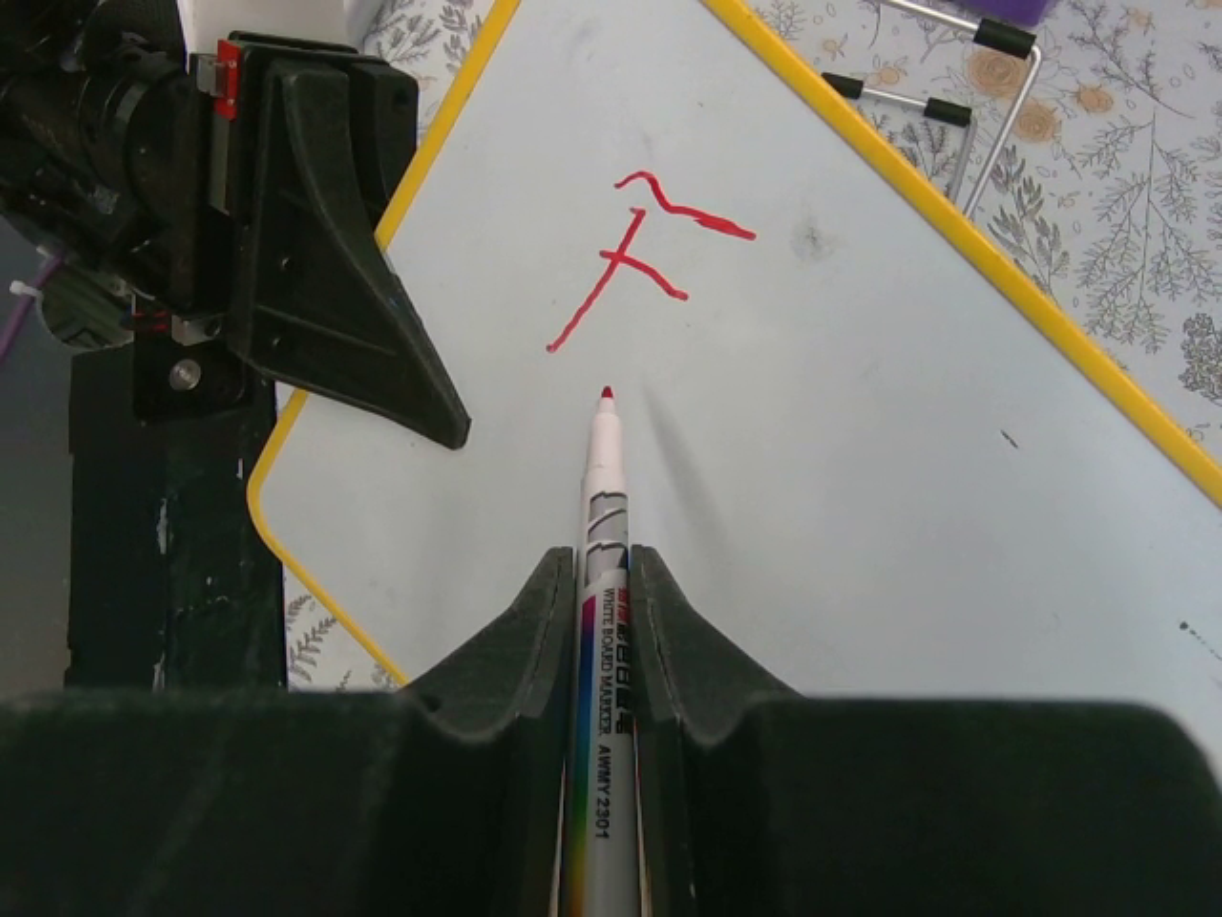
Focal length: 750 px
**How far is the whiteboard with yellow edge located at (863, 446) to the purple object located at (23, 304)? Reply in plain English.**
Approximately 0.520 m.

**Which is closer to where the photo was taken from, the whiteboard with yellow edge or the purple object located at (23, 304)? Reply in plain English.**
It looks like the whiteboard with yellow edge is nearer.

